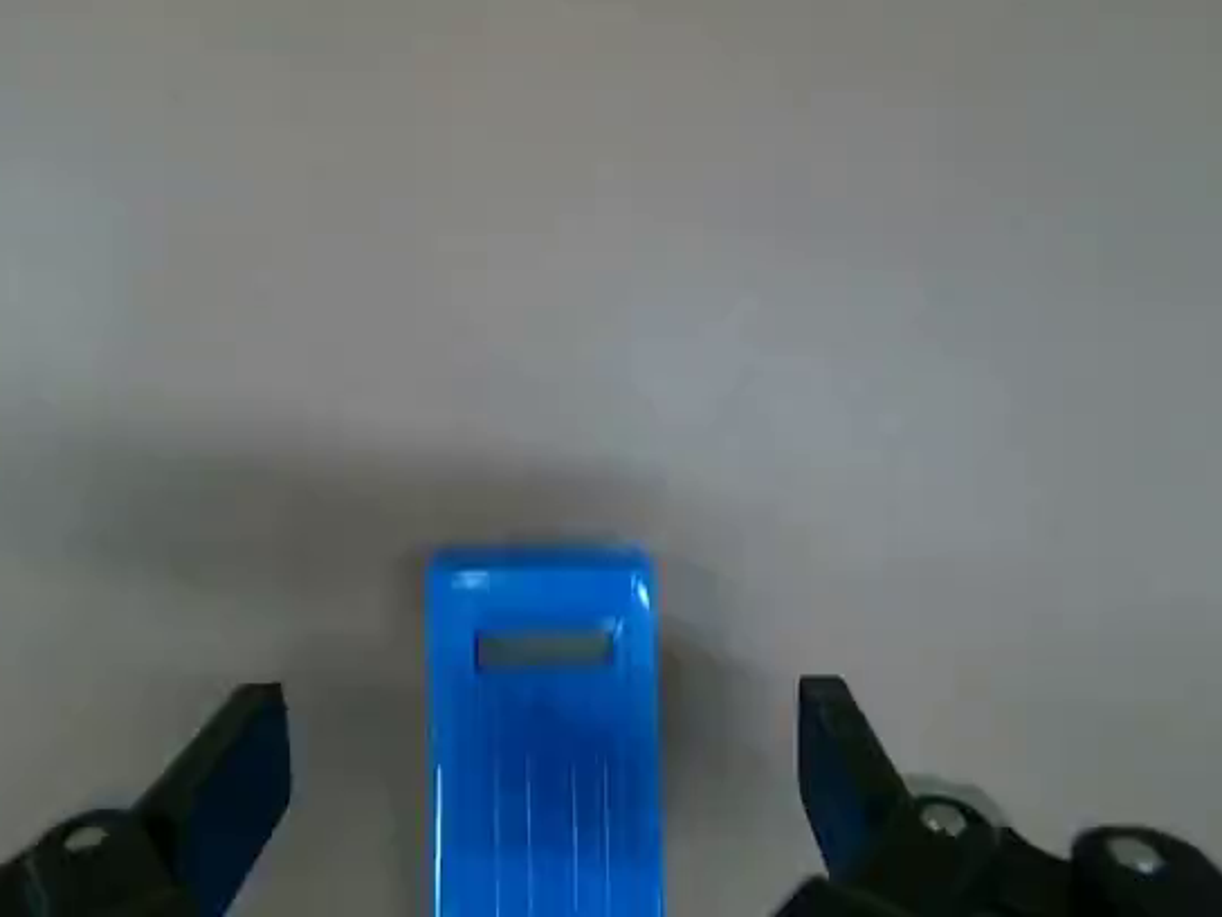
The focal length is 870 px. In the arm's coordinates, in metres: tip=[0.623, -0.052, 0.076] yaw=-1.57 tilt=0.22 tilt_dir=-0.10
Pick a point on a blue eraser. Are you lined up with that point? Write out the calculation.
Blue eraser: at (542, 727)
Going straight down, the gripper lands at: (556, 647)
Offset right in the picture ≈ -0.003 m
Offset up in the picture ≈ -0.017 m
Picture right, in the arm's axes = (cos(yaw), sin(yaw)) = (cos(-1.57), sin(-1.57)) = (0.001, -1.000)
Picture up, in the arm's axes = (-sin(yaw), cos(yaw)) = (1.000, 0.001)
Move = offset right × picture right + offset up × picture up = -0.003 × (0.001, -1.000) + (-0.017) × (1.000, 0.001) = (-0.017, 0.003) m
Goal = tip + move = (0.623, -0.052) + (-0.017, 0.003) = (0.606, -0.049) m
Distance to move = √((-0.017)² + 0.003²) = 0.017 m
Lined up (within 0.02 m)? 0.017 < 0.02, so yes
